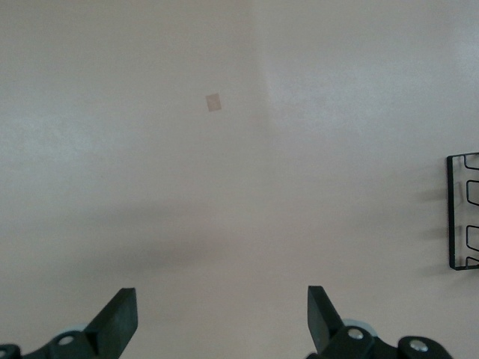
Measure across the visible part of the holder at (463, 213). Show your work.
Physical span ≈ 22.9 cm
Opposite edges: (462, 154), (462, 269)
Span in the image = 269 − 154 = 115 px
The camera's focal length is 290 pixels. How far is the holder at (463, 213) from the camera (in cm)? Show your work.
Depth = focal length × physical span ÷ span in the image = 290 × 22.9 ÷ 115 = 57.7 cm
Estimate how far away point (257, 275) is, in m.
0.57
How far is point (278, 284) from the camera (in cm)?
57.6
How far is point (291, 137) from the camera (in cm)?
54.4
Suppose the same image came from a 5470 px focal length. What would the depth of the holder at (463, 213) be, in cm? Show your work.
Depth = focal length × physical span ÷ span in the image = 5470 × 22.9 ÷ 115 = 1089.2 cm
